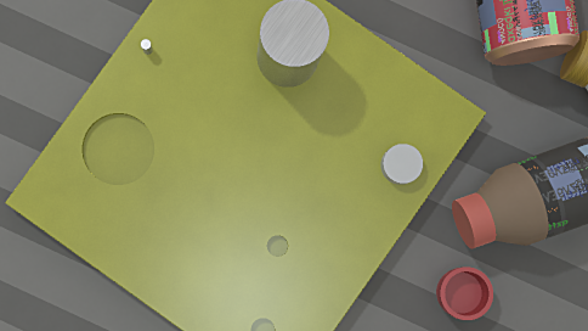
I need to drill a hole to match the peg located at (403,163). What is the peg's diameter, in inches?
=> 1 inch.
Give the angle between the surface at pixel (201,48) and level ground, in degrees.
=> 0 deg.
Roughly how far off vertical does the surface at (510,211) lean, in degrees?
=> 61 deg.
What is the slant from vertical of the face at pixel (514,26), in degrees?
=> 53 deg.
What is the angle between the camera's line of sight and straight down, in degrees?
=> 8 deg.
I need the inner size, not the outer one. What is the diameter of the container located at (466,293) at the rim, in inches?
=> 1 inch.
